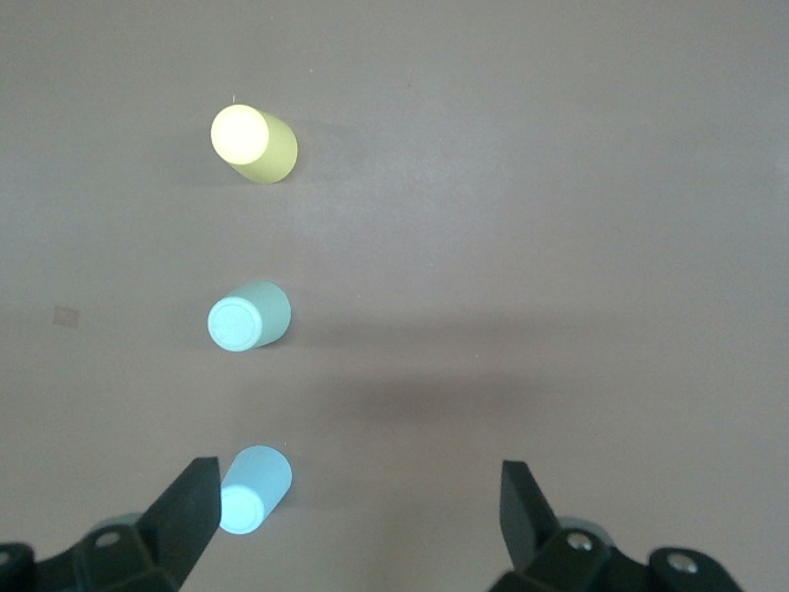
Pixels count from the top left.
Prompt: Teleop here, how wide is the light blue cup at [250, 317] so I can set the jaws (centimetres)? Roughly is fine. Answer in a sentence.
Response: The width across the light blue cup at [250, 317] works out to 7 cm.

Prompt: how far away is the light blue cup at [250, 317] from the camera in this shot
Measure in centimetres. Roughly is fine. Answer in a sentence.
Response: The range from the camera to the light blue cup at [250, 317] is 48 cm.

